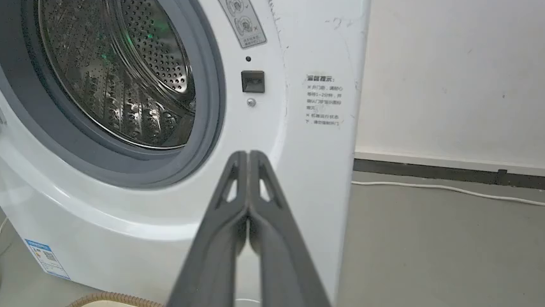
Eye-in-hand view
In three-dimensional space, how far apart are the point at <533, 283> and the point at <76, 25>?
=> Approx. 89.9 cm.
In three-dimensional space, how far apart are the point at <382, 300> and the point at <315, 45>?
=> Approx. 52.0 cm.
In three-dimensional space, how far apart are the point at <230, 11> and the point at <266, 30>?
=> Approx. 3.8 cm.
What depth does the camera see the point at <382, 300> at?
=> Approx. 59.9 cm.
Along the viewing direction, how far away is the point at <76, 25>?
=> Approx. 42.9 cm.
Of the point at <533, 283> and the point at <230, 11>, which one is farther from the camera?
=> The point at <533, 283>.
